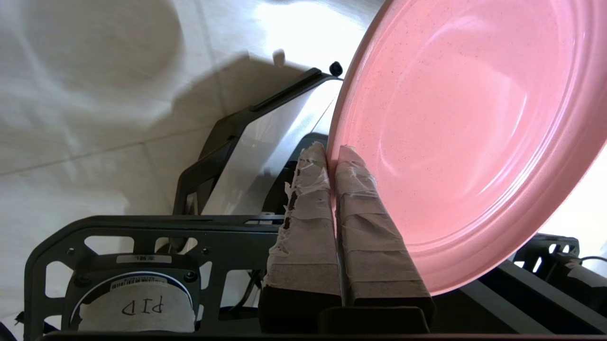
**How far away from the viewer does the surface at x=288, y=72 sit?**
approx. 660 mm

**How far away from the viewer does the surface at x=212, y=107 sit?**
approx. 647 mm

**How far away from the viewer does the surface at x=48, y=214 sit?**
approx. 643 mm

**How far away from the viewer does the surface at x=77, y=100 sit?**
approx. 568 mm

**How far away from the viewer does the surface at x=170, y=91 sit?**
approx. 609 mm

